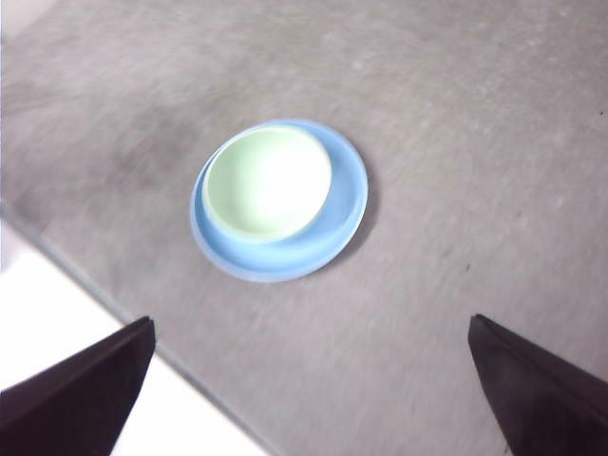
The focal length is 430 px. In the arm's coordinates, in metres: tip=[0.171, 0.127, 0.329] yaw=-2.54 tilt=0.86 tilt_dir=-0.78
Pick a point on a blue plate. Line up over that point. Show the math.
Blue plate: pixel (290, 258)
Where the gripper would land: (379, 409)
Error right in the image ≈ -0.084 m
Error up in the image ≈ 0.148 m
Image right, in the arm's axes = (cos(yaw), sin(yaw)) = (cos(-2.54), sin(-2.54)) = (-0.824, -0.566)
Image up, in the arm's axes = (-sin(yaw), cos(yaw)) = (0.566, -0.824)
Move = error right × image right + error up × image up = -0.084 × (-0.824, -0.566) + 0.148 × (0.566, -0.824) = (0.153, -0.074) m
Goal = tip + move = (0.171, 0.127) + (0.153, -0.074) = (0.324, 0.053) m
Length of the move = √(0.153² + (-0.074)²) = 0.170 m
Lined up before moving (within 0.02 m)? 0.170 ≥ 0.02, so no
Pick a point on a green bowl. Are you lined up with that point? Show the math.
Green bowl: pixel (267, 182)
Where the gripper would land: (379, 409)
Error right in the image ≈ -0.110 m
Error up in the image ≈ 0.239 m
Image right, in the arm's axes = (cos(yaw), sin(yaw)) = (cos(-2.54), sin(-2.54)) = (-0.824, -0.566)
Image up, in the arm's axes = (-sin(yaw), cos(yaw)) = (0.566, -0.824)
Move = error right × image right + error up × image up = -0.110 × (-0.824, -0.566) + 0.239 × (0.566, -0.824) = (0.226, -0.135) m
Goal = tip + move = (0.171, 0.127) + (0.226, -0.135) = (0.397, -0.008) m
Length of the move = √(0.226² + (-0.135)²) = 0.263 m
Lined up (within 0.02 m)? 0.263 ≥ 0.02, so no
